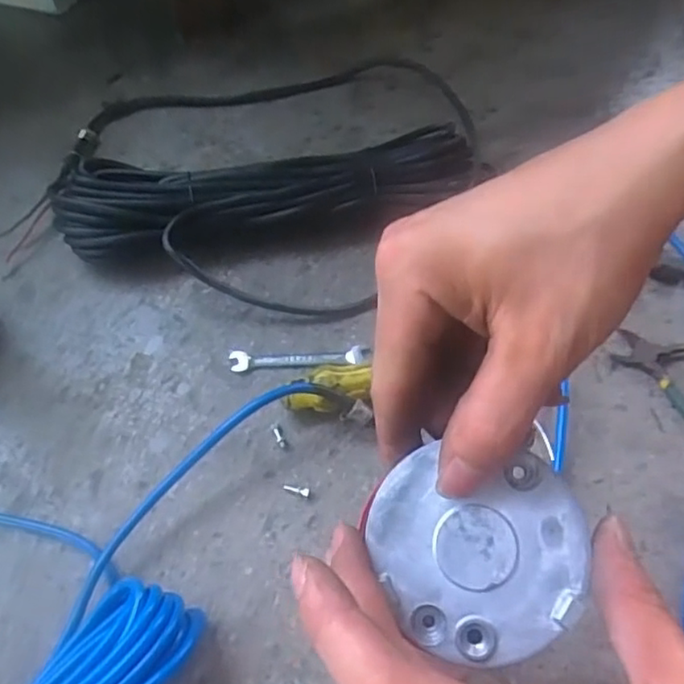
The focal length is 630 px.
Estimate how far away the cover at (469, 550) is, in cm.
22.4
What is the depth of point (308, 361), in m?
0.512
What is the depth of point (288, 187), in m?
0.564
